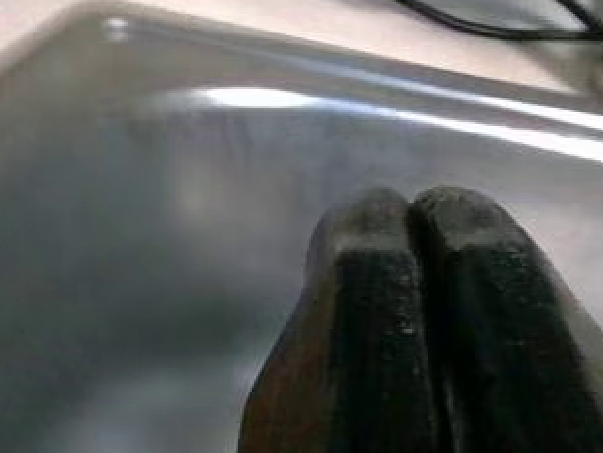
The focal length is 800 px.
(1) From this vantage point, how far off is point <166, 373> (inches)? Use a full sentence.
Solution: The camera is separated from point <166, 373> by 15.3 inches.
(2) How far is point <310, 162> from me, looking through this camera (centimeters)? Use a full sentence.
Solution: Point <310, 162> has a depth from the camera of 34.2 centimeters.
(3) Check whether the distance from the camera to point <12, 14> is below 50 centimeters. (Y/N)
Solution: Y
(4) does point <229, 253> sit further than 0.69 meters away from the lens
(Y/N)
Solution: N
